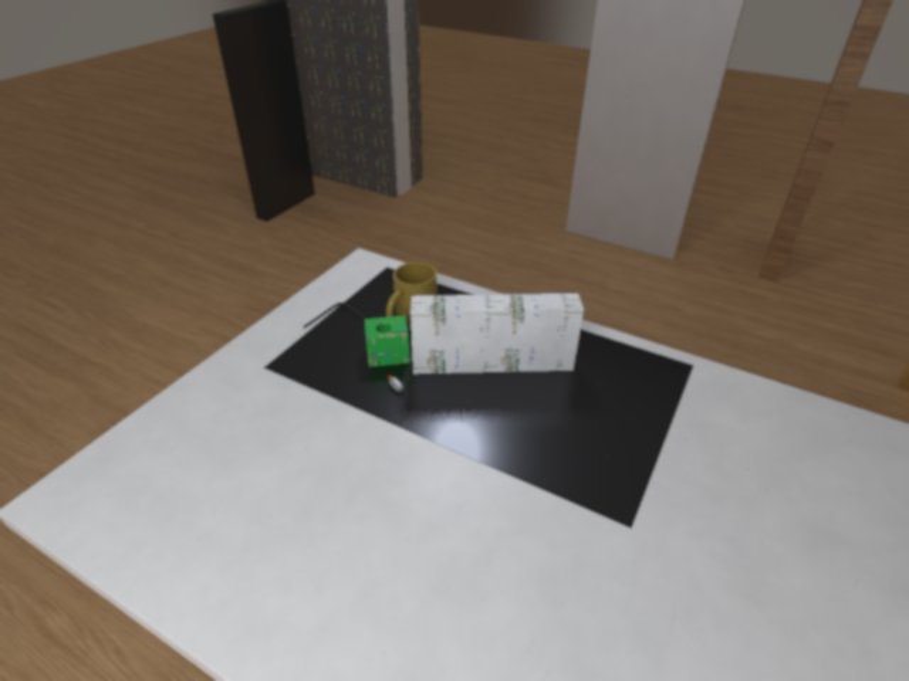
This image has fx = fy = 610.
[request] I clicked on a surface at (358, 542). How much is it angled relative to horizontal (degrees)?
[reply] 0°
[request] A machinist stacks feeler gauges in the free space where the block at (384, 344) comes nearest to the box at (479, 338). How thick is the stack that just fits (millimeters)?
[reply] 6 millimeters
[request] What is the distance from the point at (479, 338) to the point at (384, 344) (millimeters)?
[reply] 141 millimeters
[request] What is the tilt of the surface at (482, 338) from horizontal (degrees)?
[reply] 90°
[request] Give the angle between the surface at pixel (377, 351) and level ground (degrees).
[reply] 90°
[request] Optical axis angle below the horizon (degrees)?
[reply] 39°
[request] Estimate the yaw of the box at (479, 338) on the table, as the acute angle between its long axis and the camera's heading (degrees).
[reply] 87°
